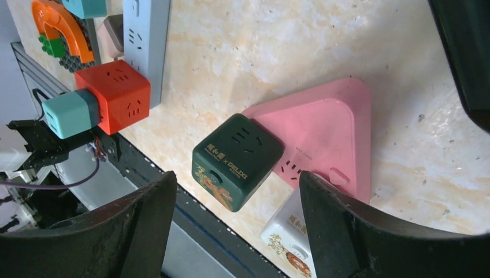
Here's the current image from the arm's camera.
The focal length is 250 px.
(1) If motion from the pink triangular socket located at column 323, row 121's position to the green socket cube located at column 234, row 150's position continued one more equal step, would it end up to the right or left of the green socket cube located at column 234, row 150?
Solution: left
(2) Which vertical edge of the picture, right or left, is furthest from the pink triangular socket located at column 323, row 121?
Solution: left
